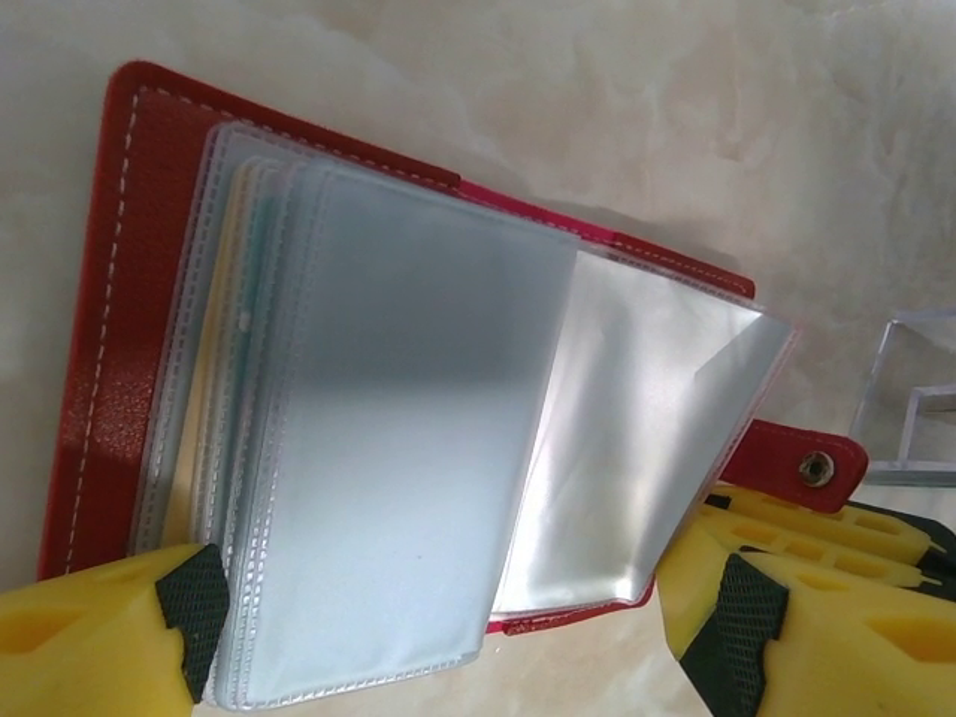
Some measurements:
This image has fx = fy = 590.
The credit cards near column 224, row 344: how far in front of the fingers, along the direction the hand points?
In the gripper's forward direction, the gap from the tips to the credit cards near column 224, row 344 measures 0.9 centimeters.

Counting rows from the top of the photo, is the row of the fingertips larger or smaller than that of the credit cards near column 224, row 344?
The row number is larger for the fingertips.

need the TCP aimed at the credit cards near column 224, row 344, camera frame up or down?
For pointing at the credit cards near column 224, row 344, the required shift in the wrist image is up.

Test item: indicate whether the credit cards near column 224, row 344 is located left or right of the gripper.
To reach the credit cards near column 224, row 344, the hand has to go left.

